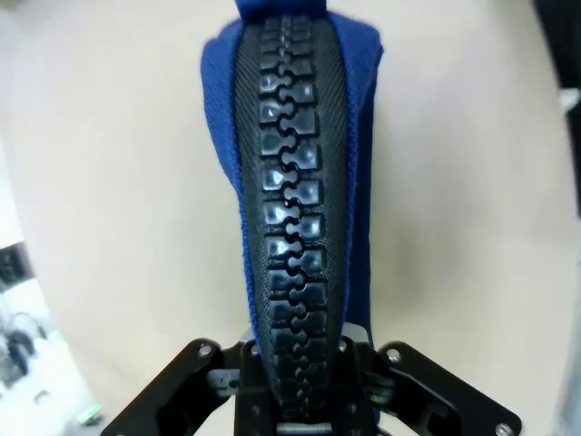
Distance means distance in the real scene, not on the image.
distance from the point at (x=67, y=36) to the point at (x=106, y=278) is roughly 27.2 cm
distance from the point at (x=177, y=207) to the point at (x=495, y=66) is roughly 29.2 cm
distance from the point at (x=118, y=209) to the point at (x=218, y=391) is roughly 24.8 cm
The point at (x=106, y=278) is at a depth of 31.5 cm.
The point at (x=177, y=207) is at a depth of 27.9 cm.
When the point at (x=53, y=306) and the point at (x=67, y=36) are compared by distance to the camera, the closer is the point at (x=67, y=36).
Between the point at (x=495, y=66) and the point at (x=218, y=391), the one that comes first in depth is the point at (x=218, y=391).
